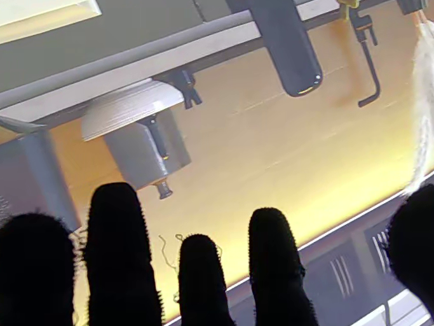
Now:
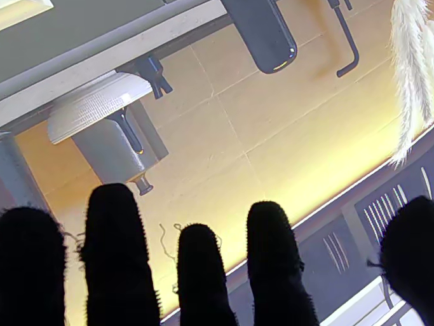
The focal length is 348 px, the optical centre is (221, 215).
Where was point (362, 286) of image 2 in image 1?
[365, 313]
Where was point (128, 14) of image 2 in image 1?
[169, 28]
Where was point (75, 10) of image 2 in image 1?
[122, 20]
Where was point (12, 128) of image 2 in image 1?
[48, 122]
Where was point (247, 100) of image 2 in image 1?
[271, 120]
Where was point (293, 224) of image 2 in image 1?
[302, 242]
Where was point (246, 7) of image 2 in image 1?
[278, 32]
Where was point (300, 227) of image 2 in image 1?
[309, 248]
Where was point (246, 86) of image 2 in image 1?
[272, 106]
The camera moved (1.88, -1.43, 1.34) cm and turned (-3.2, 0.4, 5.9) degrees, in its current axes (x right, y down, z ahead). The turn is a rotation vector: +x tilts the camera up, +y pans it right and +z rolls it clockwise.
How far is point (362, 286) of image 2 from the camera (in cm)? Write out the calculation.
Same point in image 1: (365, 313)
Lens distortion: small
Without the rotation = (365, 313) rotated by (3.2, -0.4, -5.9) degrees = (369, 277)
Shift in y = 277 - 286 = -9 px, too small to triangulate
Depth ≈ 69.4 cm
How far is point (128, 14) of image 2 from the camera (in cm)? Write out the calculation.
Same point in image 1: (169, 28)
Lens distortion: small
Without the rotation = (169, 28) rotated by (3.2, -0.4, -5.9) degrees = (144, 9)
Shift in x = 144 - 128 = 16 px
Pixels from centre = 144 - 221 = -77 px
Depth = (focal length × move right - pixels from centre × move ahead) / shift = (348 × 1.88 - (-77) × 1.34) / 16 = (654.24 - (-103.18)) / 16 = 757.42 / 16 = 47.3 cm
